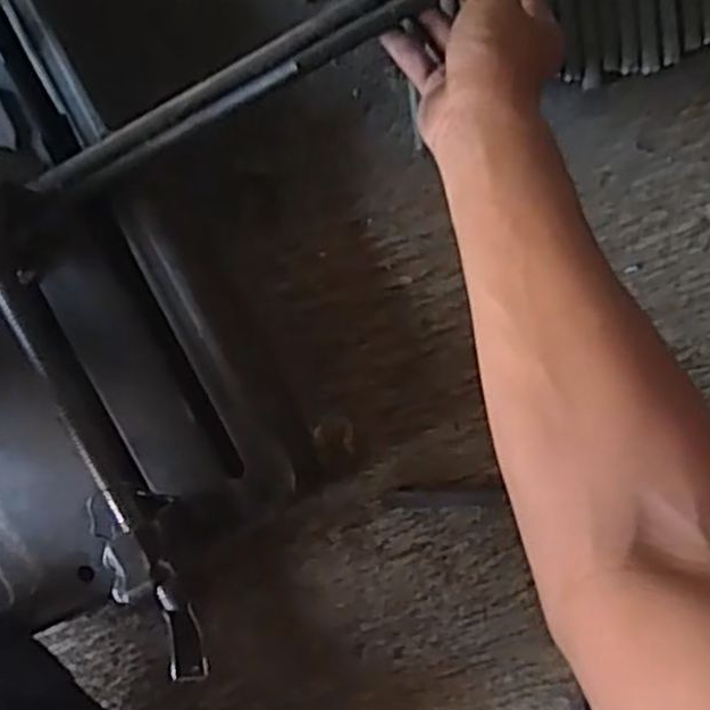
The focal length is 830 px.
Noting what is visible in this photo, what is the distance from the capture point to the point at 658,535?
0.294 metres

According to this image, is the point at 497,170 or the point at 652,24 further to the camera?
the point at 652,24

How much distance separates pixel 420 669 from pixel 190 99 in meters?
0.404

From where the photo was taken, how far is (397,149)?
569 millimetres

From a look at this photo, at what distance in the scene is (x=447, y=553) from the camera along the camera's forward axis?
22.39 inches

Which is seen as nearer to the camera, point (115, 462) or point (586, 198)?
point (115, 462)

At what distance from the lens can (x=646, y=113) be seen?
55.2 centimetres

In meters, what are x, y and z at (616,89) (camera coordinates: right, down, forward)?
(0.167, -0.165, 0.552)

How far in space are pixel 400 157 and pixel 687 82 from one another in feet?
0.608

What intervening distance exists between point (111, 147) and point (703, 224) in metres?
0.372

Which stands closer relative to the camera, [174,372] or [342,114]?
[174,372]

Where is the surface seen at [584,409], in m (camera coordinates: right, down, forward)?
(0.092, 0.023, 0.330)

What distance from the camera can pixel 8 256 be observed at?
504 millimetres

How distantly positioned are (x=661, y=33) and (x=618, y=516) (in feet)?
1.174

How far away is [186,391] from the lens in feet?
1.679

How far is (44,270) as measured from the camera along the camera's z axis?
0.513 metres

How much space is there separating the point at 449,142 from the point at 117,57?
22.5 centimetres

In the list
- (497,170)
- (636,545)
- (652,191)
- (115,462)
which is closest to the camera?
(636,545)

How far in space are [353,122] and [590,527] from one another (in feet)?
1.149

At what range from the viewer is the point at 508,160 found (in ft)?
1.353

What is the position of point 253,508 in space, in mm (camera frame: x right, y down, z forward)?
(-64, 98, 517)

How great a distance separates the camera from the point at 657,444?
316mm

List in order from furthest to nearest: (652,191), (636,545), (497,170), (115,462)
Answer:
(652,191) → (115,462) → (497,170) → (636,545)
